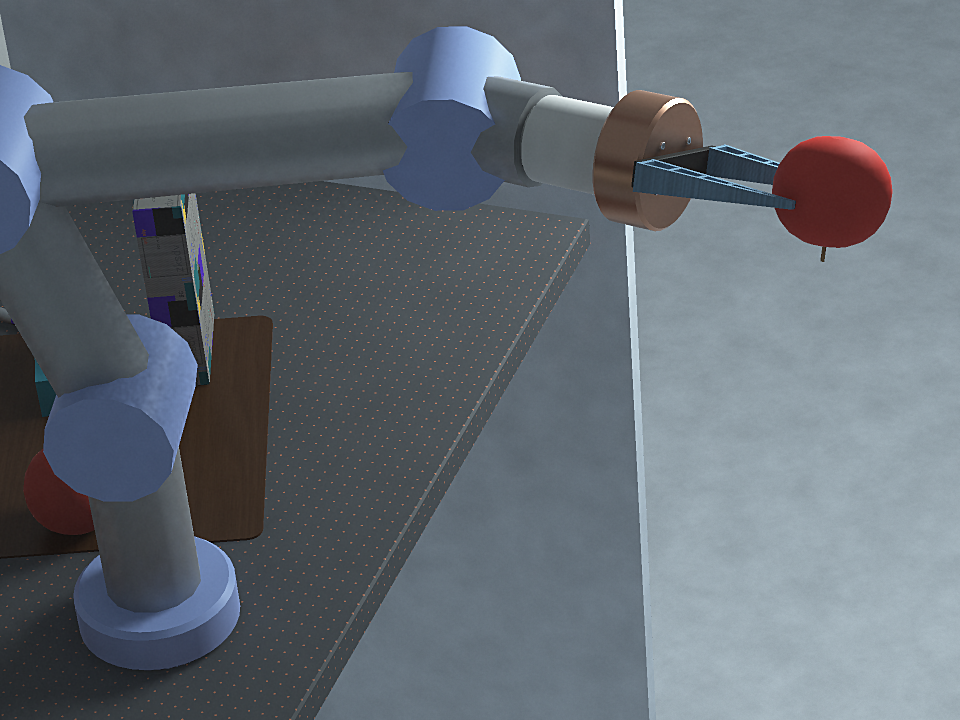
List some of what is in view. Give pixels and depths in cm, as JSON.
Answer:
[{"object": "box", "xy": [177, 272], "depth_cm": 212.1}]

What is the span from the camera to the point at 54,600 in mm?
1994

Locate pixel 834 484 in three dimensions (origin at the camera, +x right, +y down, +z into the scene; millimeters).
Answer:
(411, 144, 3264)

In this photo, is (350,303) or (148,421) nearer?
(148,421)

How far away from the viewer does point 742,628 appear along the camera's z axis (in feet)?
10.095

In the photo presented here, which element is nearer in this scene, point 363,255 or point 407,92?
point 407,92

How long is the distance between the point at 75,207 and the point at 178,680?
618 mm

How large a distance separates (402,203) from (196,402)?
30.7 cm

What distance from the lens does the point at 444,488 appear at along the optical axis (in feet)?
6.882

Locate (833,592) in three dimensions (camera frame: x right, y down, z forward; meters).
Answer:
(0.391, 0.257, 3.114)

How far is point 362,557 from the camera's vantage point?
6.588ft

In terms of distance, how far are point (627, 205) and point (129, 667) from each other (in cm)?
48.4

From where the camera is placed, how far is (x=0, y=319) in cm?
227.2

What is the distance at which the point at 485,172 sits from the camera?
1817 millimetres

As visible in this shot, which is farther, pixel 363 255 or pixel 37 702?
pixel 363 255

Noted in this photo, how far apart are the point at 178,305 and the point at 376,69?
0.364 m

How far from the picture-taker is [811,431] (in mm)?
3347

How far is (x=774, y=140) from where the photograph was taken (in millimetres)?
3871
